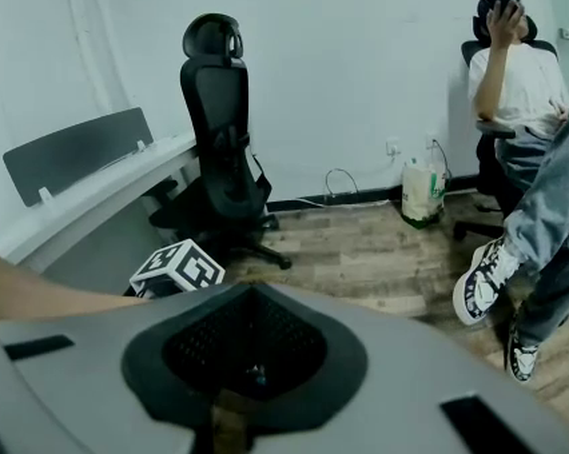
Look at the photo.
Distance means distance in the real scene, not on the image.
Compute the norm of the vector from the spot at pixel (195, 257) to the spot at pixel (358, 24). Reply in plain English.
The vector from the spot at pixel (195, 257) to the spot at pixel (358, 24) has a length of 1265 mm.

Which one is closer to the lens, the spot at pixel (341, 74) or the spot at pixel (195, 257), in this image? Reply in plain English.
Between the spot at pixel (341, 74) and the spot at pixel (195, 257), the one closer to the camera is the spot at pixel (195, 257).

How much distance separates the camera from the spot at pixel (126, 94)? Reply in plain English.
The spot at pixel (126, 94) lies at roughly 823 mm from the camera.

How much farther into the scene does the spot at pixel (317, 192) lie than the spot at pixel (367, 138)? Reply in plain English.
The depth of the spot at pixel (317, 192) exceeds that of the spot at pixel (367, 138) by 275 mm.

